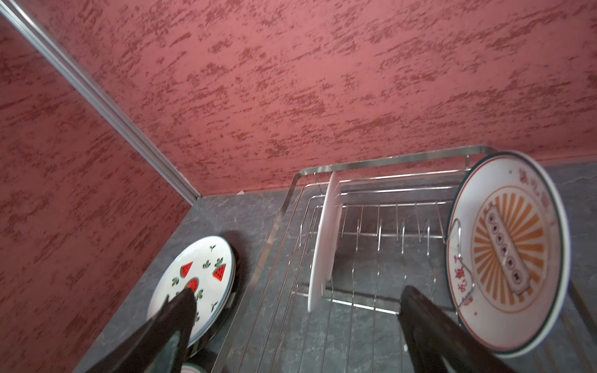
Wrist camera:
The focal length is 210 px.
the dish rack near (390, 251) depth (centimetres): 34.9
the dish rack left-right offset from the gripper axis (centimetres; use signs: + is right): 15.8
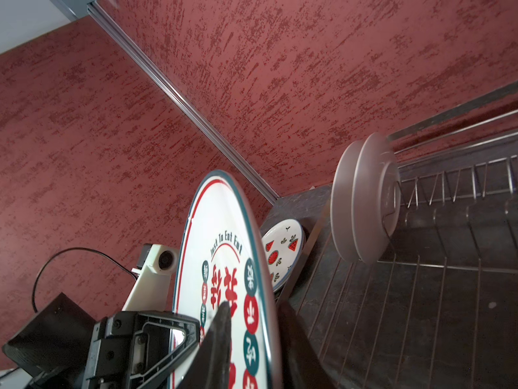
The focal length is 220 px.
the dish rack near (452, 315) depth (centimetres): 25.1
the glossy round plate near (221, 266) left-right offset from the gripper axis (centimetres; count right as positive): -2.2
